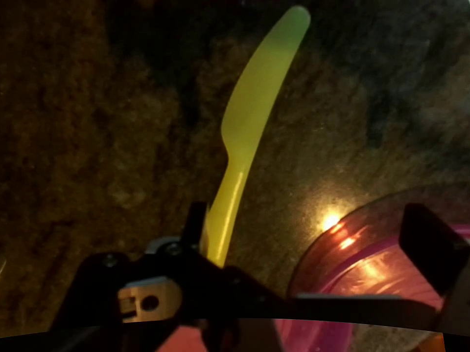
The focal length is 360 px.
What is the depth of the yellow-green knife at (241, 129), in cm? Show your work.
Real size ≈ 2.3 cm
Edges: (221, 122), (261, 136)
Size in pixels = √((261 − 221)² + (136 − 122)²) = 42 px
Depth = focal length × real size / size in pixels = 360 × 2.3 / 42 = 19.7 cm
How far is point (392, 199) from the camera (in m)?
0.201
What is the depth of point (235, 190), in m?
0.209
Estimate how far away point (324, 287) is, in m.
0.231
